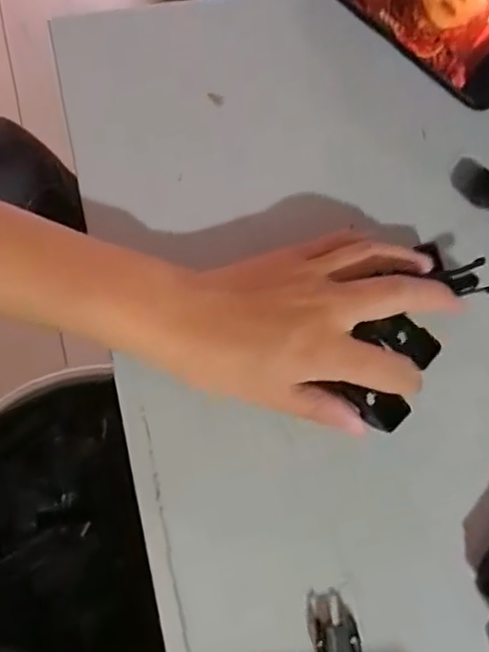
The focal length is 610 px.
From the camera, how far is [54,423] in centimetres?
53.5

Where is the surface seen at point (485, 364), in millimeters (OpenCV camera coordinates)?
(136, 21, 353)

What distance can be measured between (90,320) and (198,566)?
137 mm

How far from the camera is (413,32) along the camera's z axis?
37.9cm

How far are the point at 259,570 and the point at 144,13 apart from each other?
0.336m

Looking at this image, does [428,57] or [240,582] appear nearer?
[240,582]

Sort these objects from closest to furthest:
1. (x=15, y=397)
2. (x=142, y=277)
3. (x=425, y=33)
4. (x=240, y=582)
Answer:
(x=142, y=277)
(x=240, y=582)
(x=425, y=33)
(x=15, y=397)

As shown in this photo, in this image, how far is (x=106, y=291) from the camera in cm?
28.1

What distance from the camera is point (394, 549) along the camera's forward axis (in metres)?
0.331

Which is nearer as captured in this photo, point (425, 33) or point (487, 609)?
point (487, 609)

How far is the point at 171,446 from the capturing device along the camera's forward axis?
0.321 metres

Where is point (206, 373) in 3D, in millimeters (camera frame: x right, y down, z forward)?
(-19, 23, 304)

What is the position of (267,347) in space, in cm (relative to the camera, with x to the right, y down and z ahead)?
(1.1, 1.0, 29.7)

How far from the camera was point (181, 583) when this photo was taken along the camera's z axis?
31.0 centimetres

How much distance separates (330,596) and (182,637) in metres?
0.076

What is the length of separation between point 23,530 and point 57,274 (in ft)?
1.042

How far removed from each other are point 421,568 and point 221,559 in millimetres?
104

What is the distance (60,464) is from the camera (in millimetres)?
527

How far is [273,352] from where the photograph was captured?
297mm

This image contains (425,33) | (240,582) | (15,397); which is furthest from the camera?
(15,397)

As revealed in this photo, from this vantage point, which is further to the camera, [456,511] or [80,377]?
[80,377]

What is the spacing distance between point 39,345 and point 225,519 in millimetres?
303

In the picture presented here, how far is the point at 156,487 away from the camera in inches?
12.42
